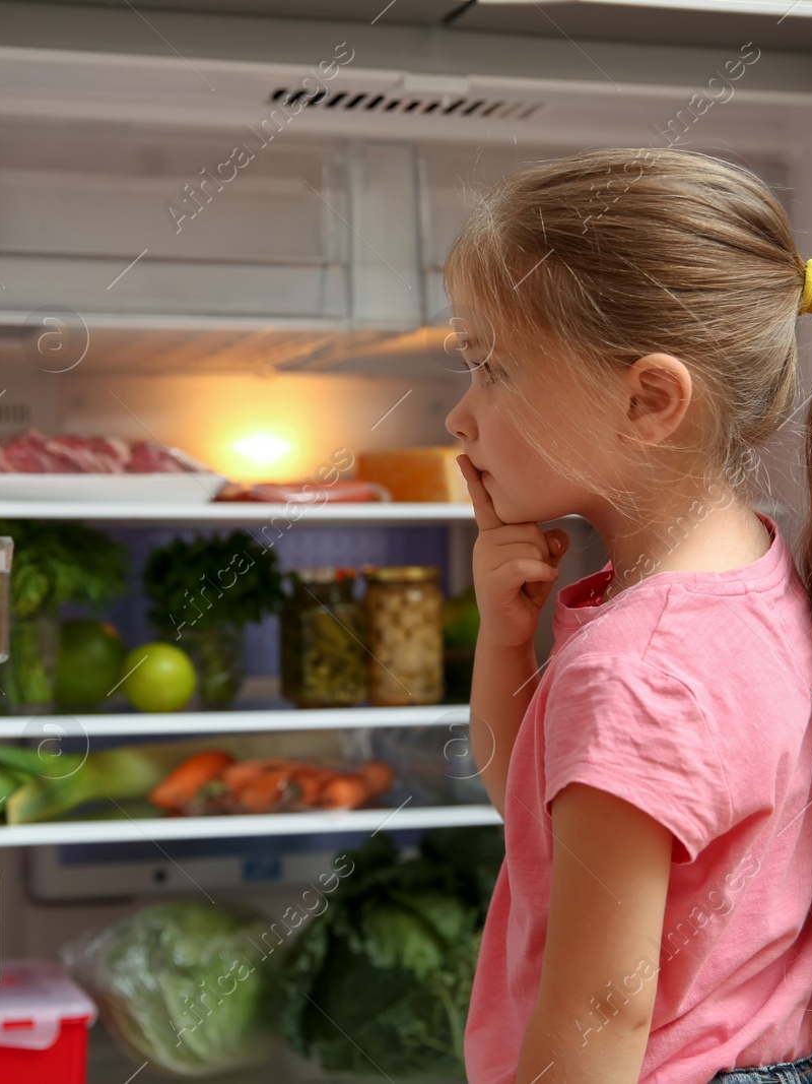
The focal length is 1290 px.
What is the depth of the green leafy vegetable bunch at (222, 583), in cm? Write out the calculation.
Edge pixels: (145, 595), (282, 573)
Physical span ≈ 18.6 cm
Apparent span = √((282 - 145)² + (595 - 573)²) = 139 px
Distance from the camera = focal length · physical span / apparent span = 1290 · 18.6 / 139 = 172.6 cm
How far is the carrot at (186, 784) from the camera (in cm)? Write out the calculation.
Edge pixels: (159, 807), (220, 750)
Physical span ≈ 11.0 cm
Apparent span = √((220 - 159)² + (807 - 750)²) = 83 px
Distance from the camera = focal length · physical span / apparent span = 1290 · 11.0 / 83 = 171.0 cm
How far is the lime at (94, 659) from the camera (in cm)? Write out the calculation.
Edge pixels: (88, 619), (88, 709)
Physical span ≈ 11.7 cm
Apparent span = 709 - 619 = 90 px
Distance from the camera = focal length · physical span / apparent span = 1290 · 11.7 / 90 = 167.7 cm
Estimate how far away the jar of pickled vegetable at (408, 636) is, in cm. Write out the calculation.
Edge pixels: (402, 566), (407, 705)
Physical span ≈ 18.7 cm
Apparent span = √((407 - 402)² + (705 - 566)²) = 139 px
Distance from the camera = focal length · physical span / apparent span = 1290 · 18.7 / 139 = 173.5 cm
